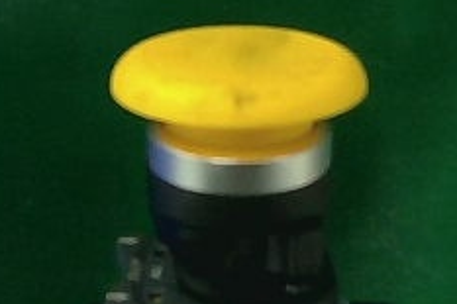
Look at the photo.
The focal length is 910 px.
Query: Check the length of the yellow button.
Result: Roughly 0.043 m at its longest.
Query: Camera-to-yellow button range?
Result: That's 0.143 m.
